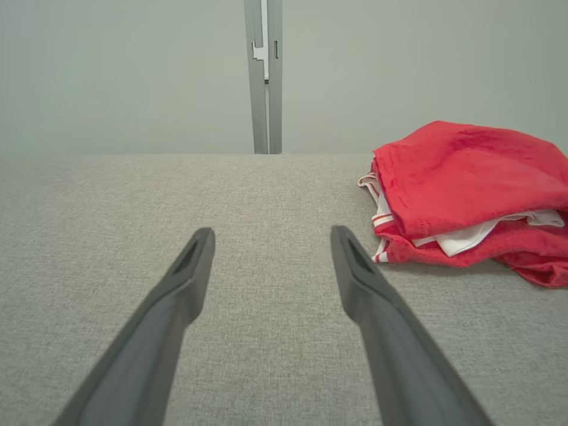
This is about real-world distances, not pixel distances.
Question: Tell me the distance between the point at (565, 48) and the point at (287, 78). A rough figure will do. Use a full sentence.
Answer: A string stretched from the point at (565, 48) to the point at (287, 78) would measure 60 centimetres.

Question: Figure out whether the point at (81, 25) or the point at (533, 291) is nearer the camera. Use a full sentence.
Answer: Between the point at (533, 291) and the point at (81, 25), the one more in the foreground is the point at (533, 291).

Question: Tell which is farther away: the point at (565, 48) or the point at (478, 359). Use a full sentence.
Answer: Seen from the camera, of the point at (565, 48) and the point at (478, 359) the further one is the point at (565, 48).

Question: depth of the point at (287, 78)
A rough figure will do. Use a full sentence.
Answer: The range from the camera to the point at (287, 78) is 68 centimetres.

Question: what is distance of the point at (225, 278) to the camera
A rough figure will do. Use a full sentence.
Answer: The range from the camera to the point at (225, 278) is 24 centimetres.

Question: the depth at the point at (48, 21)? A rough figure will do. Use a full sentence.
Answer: The point at (48, 21) lies at roughly 59 centimetres from the camera.

